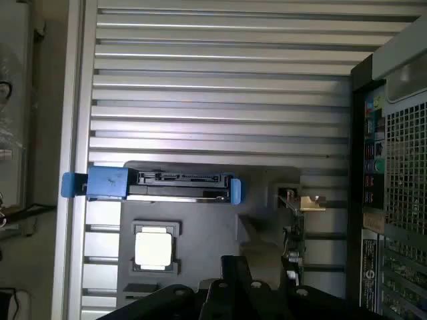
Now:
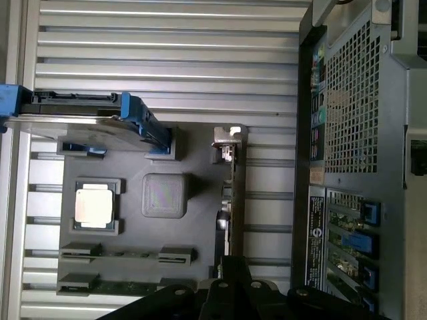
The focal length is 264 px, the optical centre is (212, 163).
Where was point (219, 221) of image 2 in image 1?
[288, 272]
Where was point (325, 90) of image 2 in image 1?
[384, 142]
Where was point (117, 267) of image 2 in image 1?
hidden
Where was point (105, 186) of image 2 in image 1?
[164, 229]
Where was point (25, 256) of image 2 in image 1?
[82, 295]
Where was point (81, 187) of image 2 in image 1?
[140, 231]
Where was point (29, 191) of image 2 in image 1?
[85, 231]
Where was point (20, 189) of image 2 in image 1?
[77, 230]
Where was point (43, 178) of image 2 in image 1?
[98, 218]
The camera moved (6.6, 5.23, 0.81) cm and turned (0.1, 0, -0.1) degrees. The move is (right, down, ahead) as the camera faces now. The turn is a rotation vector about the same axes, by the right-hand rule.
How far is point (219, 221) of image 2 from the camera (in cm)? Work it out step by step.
Match in image 1: (288, 272)
Lens distortion: small
Corrected for the turn = (288, 272) rotated by (-0.1, 0, 0.1) degrees = (288, 273)
Parallax in x = 288 - 219 = 69 px
Pixels from centre = 288 - 212 = 76 px
Depth = (focal length · move right - pixels from centre · move ahead) / parallax = (264 · 6.6 - 76 · 0.81) / 69 = (1742.4 - 61.56) / 69 = 1680.84 / 69 = 24.4 cm
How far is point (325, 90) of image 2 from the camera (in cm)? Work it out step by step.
Match in image 1: (384, 142)
Lens distortion: small
Corrected for the turn = (384, 142) rotated by (-0.1, 0, 0.1) degrees = (384, 143)
Parallax in x = 384 - 325 = 59 px
Pixels from centre = 384 - 212 = 172 px
Depth = (focal length · move right - pixels from centre · move ahead) / parallax = (264 · 6.6 - 172 · 0.81) / 59 = (1742.4 - 139.32) / 59 = 1603.08 / 59 = 27.2 cm
